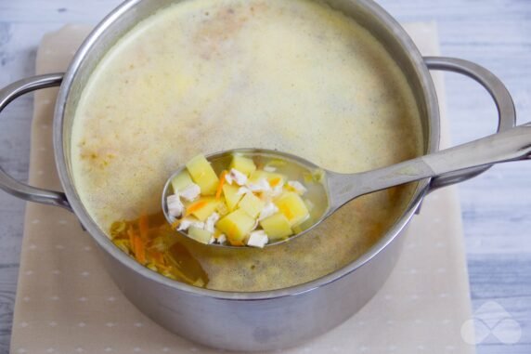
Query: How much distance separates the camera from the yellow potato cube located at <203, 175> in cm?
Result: 60.2cm
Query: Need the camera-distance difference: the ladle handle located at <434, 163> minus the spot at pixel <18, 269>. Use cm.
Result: -9.2cm
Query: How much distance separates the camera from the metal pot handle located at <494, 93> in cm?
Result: 59.0cm
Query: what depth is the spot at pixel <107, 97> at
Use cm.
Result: 65.7cm
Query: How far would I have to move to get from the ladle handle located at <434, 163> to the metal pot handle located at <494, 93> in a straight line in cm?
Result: 6.1cm
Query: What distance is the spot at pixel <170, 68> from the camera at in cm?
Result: 67.1cm
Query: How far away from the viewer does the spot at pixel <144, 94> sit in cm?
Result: 66.0cm
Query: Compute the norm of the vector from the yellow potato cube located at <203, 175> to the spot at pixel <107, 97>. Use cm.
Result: 9.8cm
